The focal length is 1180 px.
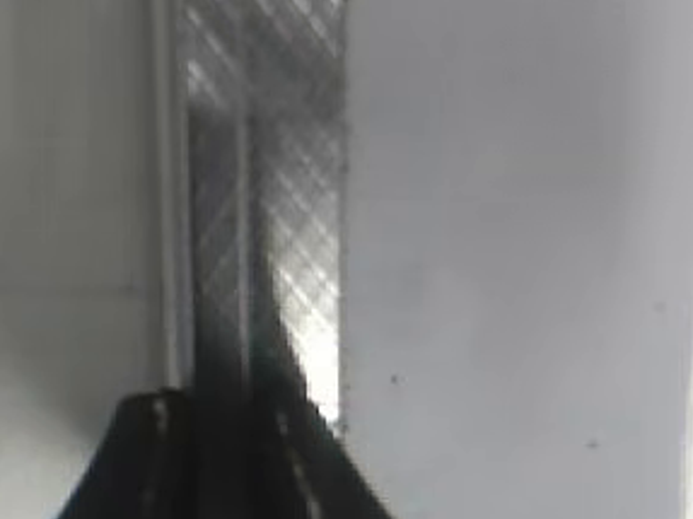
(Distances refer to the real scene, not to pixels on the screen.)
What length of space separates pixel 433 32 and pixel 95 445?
55 mm

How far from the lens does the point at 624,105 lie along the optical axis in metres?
0.125

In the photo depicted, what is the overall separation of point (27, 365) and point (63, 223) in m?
0.016

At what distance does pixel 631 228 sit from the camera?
0.430 ft

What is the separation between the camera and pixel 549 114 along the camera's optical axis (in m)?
0.123

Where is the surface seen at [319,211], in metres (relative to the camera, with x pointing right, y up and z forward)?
(-0.003, 0.005, 0.115)

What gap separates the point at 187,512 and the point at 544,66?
0.056 meters

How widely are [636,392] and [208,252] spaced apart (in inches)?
2.14

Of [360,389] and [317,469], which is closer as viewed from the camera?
[317,469]

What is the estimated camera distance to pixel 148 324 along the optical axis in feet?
0.399

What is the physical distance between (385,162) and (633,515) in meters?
0.054

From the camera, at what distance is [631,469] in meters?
0.143

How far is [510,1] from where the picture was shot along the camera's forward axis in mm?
117

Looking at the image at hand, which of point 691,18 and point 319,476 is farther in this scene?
point 691,18

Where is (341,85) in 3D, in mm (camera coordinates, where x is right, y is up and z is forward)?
(0, 17, 113)

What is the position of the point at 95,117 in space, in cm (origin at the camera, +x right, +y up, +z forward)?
(-2.4, 1.4, 11.2)

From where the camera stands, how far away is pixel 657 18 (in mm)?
123

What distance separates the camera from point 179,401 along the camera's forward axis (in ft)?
0.377

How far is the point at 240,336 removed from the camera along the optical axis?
0.114 m
